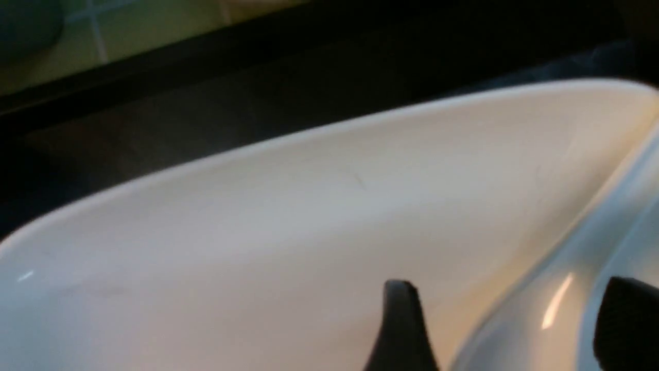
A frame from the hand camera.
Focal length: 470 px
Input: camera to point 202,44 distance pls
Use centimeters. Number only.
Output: 14.7
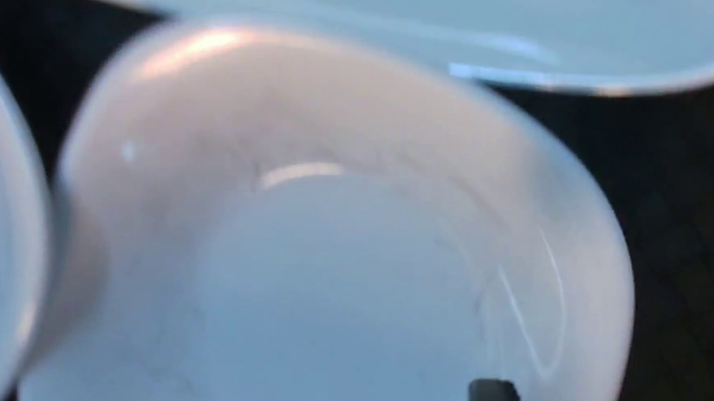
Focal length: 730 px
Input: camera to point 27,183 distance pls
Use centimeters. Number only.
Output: 16.4
